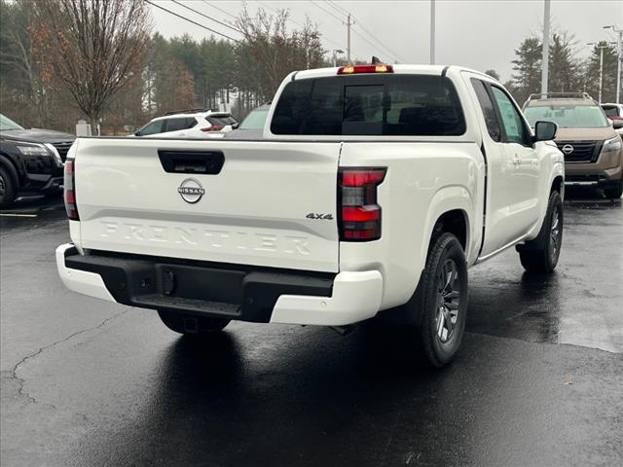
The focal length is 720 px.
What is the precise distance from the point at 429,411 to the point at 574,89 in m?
53.1

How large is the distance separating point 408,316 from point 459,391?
0.54 metres

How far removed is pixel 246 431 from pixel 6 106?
43.9m

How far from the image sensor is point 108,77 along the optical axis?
76.2 feet

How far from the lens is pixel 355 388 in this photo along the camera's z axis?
431 cm

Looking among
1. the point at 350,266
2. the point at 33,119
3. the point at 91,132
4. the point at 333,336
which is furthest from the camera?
the point at 33,119

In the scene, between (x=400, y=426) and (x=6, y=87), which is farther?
(x=6, y=87)

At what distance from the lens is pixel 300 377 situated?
4520 mm

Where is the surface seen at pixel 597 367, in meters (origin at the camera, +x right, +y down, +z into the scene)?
(1.82, 0.85, 4.61)

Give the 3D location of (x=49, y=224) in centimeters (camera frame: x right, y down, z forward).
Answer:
(-422, -15, 1164)

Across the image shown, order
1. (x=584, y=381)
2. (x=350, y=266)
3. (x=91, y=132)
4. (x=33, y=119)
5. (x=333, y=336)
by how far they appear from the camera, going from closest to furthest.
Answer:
(x=350, y=266) < (x=584, y=381) < (x=333, y=336) < (x=91, y=132) < (x=33, y=119)

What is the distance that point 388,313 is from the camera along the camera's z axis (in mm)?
4195

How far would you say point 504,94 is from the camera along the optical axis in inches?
245

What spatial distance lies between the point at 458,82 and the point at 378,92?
600 mm

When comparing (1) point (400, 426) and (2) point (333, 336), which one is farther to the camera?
(2) point (333, 336)

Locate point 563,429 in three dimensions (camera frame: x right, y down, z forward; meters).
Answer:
(1.28, 1.00, 3.68)

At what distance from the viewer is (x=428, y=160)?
4.12 meters

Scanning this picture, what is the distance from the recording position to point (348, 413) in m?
3.94

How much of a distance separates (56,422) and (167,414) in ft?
1.93

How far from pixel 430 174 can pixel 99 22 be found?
68.7 ft

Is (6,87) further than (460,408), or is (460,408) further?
(6,87)

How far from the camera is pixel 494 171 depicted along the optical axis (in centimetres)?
526

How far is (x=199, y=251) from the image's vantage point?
3988 millimetres
